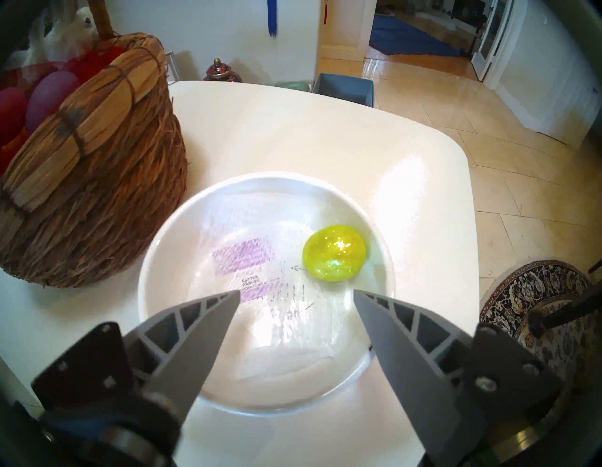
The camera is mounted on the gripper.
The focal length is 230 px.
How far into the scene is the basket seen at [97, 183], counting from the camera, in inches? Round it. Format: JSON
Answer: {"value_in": 4}
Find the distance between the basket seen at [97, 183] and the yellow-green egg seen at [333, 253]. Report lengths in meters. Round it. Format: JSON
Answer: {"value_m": 0.14}
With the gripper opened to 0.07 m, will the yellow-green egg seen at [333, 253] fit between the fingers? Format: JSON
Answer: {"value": true}
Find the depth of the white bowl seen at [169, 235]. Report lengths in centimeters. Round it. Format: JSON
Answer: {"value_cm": 14}
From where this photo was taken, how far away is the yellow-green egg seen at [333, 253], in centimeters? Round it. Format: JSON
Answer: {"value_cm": 13}
